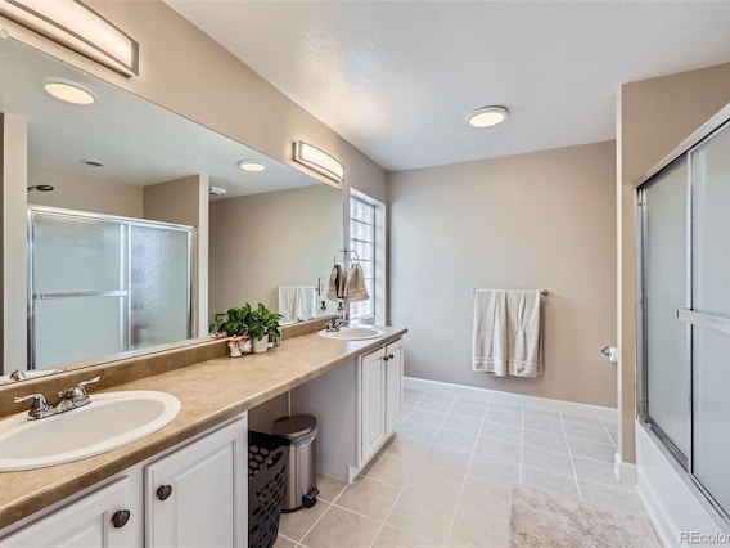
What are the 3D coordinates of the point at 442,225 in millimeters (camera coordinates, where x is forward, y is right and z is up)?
(3453, 793, 501)

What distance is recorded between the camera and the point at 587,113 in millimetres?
2396

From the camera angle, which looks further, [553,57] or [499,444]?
[499,444]

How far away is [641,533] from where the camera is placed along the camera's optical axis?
1615mm

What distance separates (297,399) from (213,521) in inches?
40.9

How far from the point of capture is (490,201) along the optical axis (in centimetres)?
326

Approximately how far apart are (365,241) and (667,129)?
7.88 ft

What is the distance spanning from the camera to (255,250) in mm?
1976

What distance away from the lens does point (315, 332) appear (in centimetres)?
246

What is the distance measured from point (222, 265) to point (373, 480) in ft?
5.02

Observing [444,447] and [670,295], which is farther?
[444,447]

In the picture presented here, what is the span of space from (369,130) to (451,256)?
1512 mm

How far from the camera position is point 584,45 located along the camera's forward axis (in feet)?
5.57

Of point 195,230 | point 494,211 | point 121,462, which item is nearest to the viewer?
point 121,462

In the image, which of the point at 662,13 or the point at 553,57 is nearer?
the point at 662,13

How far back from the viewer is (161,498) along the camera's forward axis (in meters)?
0.85

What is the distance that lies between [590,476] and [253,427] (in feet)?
6.80

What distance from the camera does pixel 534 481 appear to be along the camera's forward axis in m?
2.00

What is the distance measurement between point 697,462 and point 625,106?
6.23 feet

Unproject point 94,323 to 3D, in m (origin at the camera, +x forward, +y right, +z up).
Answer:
(1.21, -1.04, -0.19)

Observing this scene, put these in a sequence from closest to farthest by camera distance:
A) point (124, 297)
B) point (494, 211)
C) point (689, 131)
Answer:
point (124, 297) < point (689, 131) < point (494, 211)

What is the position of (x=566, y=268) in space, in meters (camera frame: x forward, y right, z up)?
(3.00, 1.77, 0.05)

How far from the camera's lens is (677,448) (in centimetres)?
163
